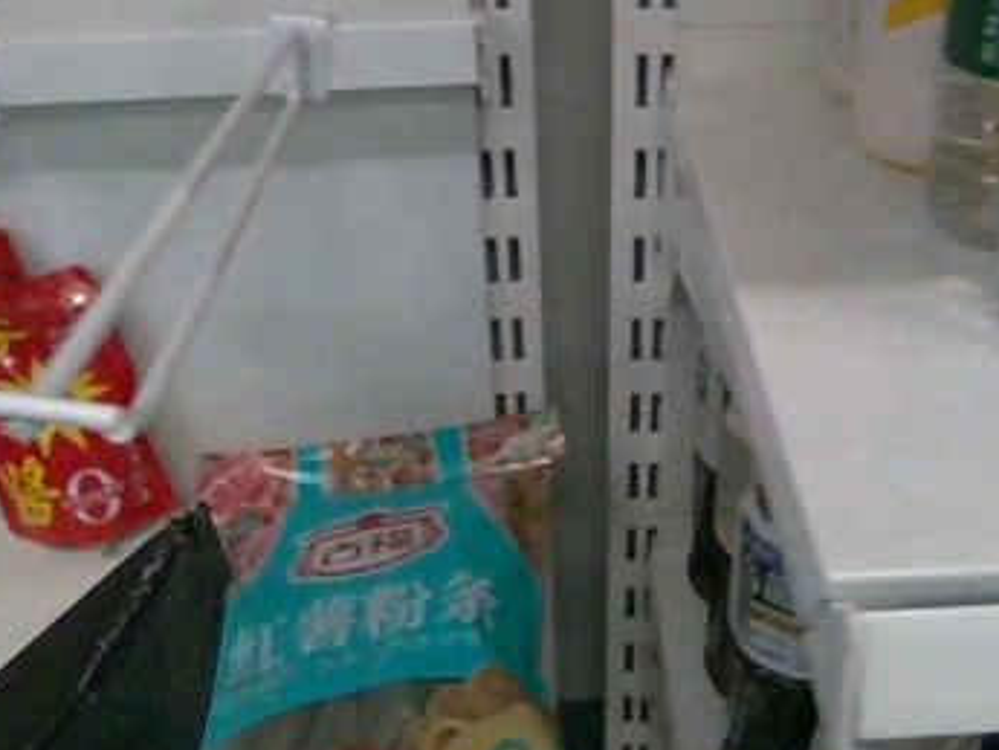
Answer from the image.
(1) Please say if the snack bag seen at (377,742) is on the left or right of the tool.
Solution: Left
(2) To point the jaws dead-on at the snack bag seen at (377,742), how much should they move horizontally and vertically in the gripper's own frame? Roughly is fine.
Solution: Left 9 centimeters, then down 31 centimeters
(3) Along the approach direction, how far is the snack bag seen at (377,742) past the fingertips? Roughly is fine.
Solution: 23 centimeters
